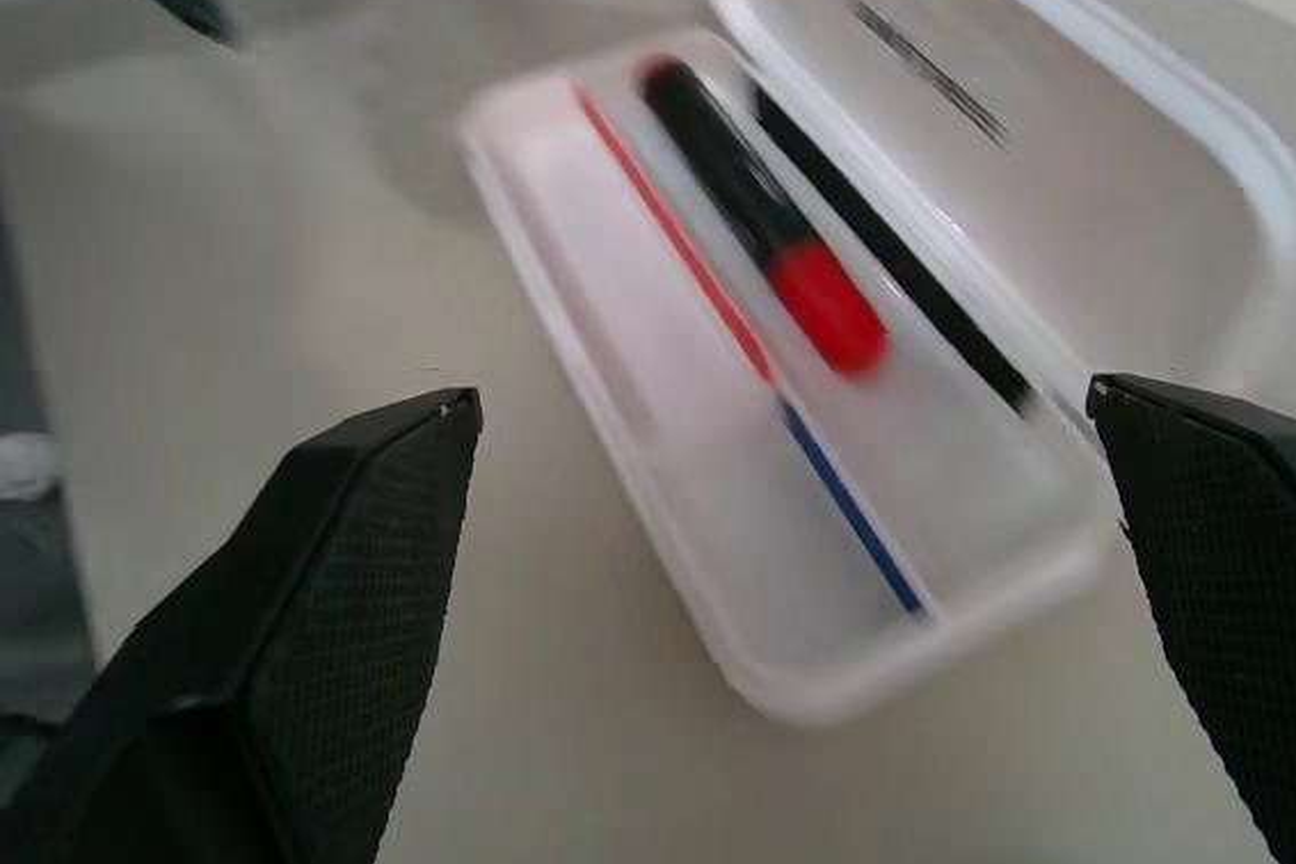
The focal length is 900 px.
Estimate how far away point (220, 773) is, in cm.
5.5
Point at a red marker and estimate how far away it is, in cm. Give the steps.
Pixel: (794, 259)
Edges: (737, 233), (787, 197)
Apparent span = √((787 - 737)² + (233 - 197)²) = 62 px
True span ≈ 1.7 cm
Distance = focal length × true span / apparent span = 900 × 1.7 / 62 = 24.7 cm
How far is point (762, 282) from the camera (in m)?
0.245
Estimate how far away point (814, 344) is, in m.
0.230
